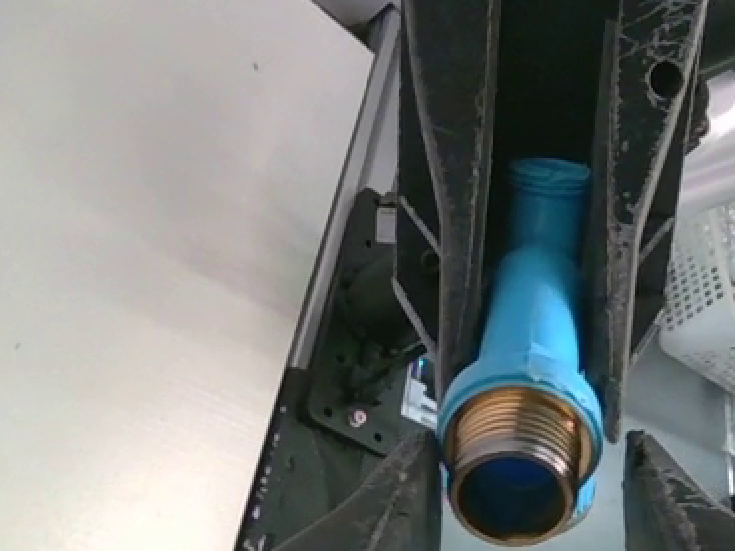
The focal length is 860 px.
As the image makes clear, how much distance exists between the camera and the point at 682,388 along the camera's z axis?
2.769 ft

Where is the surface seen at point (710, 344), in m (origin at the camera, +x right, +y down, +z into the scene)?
(0.340, 0.067, 0.808)

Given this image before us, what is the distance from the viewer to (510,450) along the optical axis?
12.4cm

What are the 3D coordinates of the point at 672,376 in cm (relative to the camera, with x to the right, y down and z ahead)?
(31.2, 10.2, 83.8)

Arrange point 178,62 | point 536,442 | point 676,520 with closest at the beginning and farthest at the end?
point 676,520, point 536,442, point 178,62

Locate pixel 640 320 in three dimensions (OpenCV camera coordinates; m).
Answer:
(0.071, 0.011, 0.214)

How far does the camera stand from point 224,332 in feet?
1.774

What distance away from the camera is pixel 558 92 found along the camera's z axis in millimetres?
210

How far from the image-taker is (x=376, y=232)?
0.638m

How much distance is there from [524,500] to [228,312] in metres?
0.434

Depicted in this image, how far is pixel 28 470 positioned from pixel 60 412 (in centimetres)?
3.4

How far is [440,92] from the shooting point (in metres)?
0.186

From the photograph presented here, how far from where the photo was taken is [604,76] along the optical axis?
0.187 meters

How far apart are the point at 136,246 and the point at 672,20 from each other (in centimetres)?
39.9

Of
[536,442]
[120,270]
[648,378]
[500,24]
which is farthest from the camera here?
[648,378]

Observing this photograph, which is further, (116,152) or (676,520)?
(116,152)

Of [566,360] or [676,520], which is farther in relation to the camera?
[566,360]

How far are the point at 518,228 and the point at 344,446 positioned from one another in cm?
38.2

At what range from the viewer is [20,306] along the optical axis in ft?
1.558

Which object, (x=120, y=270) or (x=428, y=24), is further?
(x=120, y=270)

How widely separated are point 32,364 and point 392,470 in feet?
1.252

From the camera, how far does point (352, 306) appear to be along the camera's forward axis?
0.583 metres

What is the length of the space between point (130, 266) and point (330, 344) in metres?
0.129
